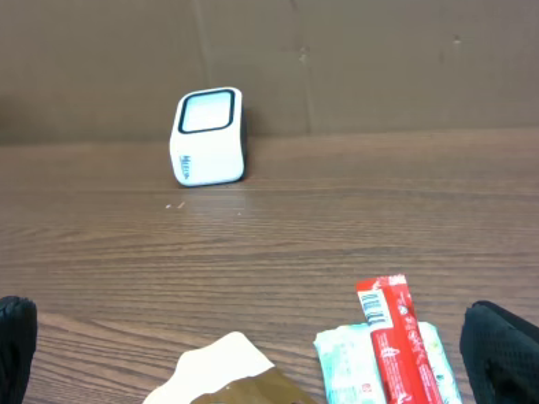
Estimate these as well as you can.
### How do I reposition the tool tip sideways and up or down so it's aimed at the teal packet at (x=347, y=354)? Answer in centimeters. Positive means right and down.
+5.6, +14.3

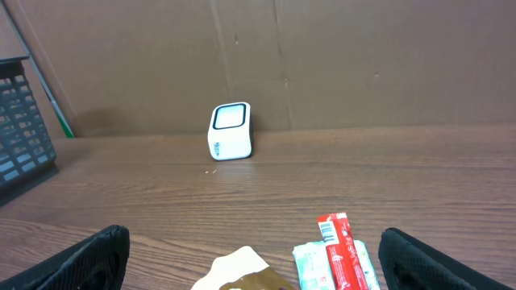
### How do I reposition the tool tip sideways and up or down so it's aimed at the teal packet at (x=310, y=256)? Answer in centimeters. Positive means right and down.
+5.5, +14.3

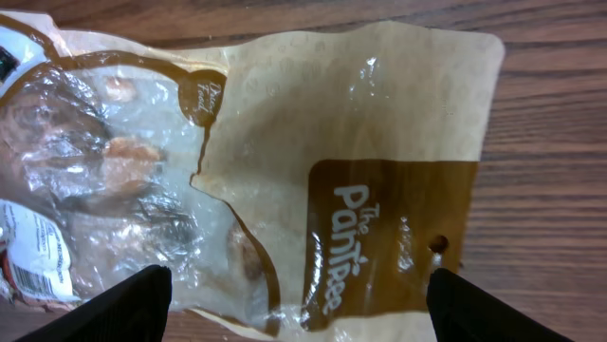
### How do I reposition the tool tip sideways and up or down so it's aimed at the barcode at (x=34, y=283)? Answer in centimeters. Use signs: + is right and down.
-12.6, +3.7

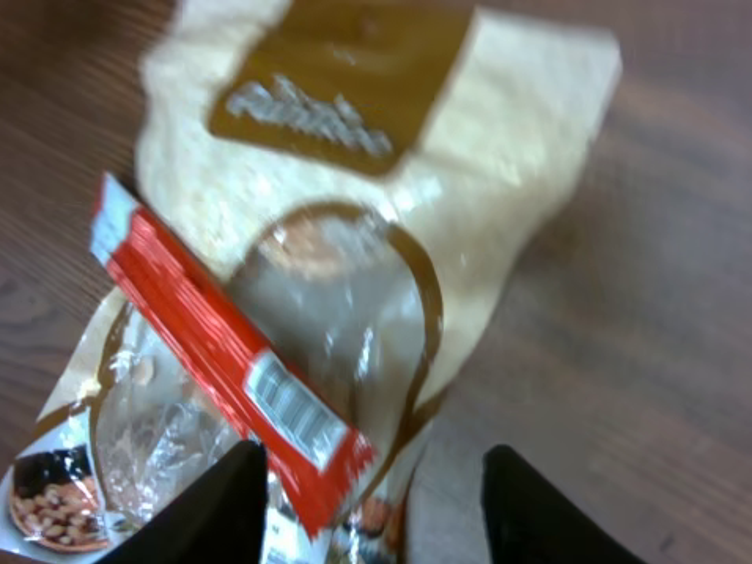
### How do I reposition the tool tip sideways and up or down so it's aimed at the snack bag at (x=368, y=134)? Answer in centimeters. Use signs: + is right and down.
-0.4, -4.8

